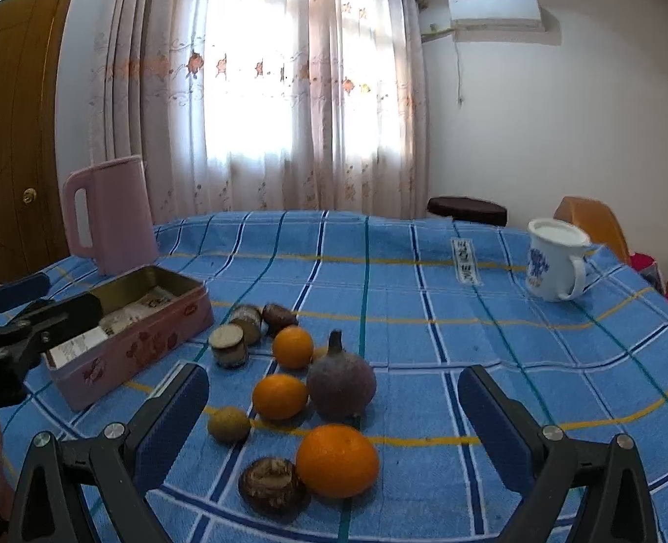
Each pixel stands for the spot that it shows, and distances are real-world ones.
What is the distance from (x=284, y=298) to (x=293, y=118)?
131.9 cm

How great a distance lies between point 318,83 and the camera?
1.40m

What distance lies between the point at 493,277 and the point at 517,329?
5.67 inches

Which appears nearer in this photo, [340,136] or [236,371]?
[236,371]

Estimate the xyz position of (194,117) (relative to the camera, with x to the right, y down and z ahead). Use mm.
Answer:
(-566, -631, 1017)

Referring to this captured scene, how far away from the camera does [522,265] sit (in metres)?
0.42

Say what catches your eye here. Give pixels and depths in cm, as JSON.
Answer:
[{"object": "small kiwi-like fruit", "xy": [229, 424], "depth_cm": 17.2}, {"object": "purple round fruit", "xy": [340, 382], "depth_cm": 18.8}, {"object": "white mug", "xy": [555, 260], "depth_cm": 32.4}, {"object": "blue checked tablecloth", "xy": [451, 285], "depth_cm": 39.9}]

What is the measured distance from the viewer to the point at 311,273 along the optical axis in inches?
17.46

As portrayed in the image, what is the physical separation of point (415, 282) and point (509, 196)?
7.377ft

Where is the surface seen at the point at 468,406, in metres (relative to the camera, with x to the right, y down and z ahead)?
(0.048, 0.048, 0.093)

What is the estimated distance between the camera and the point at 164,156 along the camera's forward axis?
3.220ft

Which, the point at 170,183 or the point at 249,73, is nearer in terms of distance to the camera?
the point at 170,183

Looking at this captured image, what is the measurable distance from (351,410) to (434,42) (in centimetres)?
295.4

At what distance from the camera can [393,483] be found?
14.7cm

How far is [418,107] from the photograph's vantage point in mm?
2145

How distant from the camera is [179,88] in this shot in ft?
3.12

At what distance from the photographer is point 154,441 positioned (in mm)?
60

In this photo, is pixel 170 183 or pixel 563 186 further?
pixel 563 186
